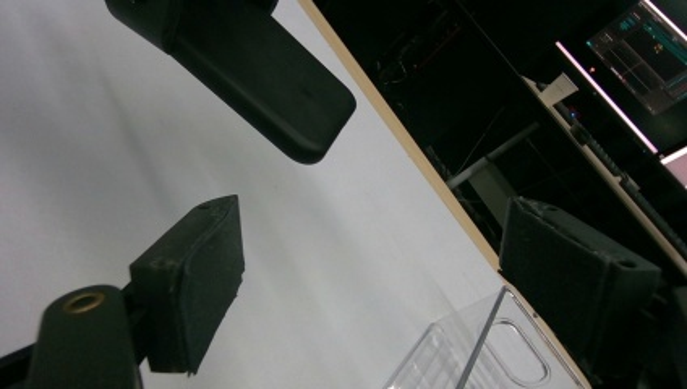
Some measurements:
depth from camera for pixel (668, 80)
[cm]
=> 120.1
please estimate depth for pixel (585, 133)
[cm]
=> 110.8
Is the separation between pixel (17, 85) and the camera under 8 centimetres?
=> no
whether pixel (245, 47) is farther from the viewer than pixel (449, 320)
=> no
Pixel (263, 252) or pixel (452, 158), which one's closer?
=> pixel (263, 252)
